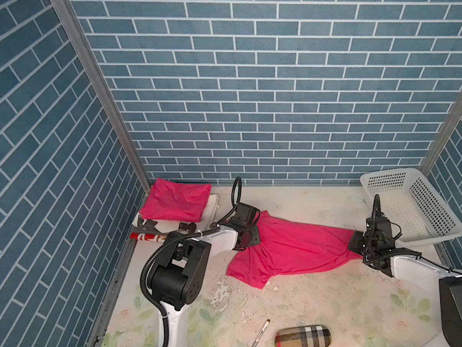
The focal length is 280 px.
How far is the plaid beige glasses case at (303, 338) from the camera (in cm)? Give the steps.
Endpoints: (275, 340), (331, 336)
True span ≈ 16.5 cm
Span in the image = √((331 − 275)² + (340 − 336)²) = 56 px
Depth = focal length × true span / span in the image = 280 × 16.5 / 56 = 82.5 cm
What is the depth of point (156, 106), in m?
0.983
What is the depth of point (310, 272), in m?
0.969
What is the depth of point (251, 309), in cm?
89.1
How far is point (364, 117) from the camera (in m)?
1.020
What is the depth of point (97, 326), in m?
0.900
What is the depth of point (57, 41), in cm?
75.7
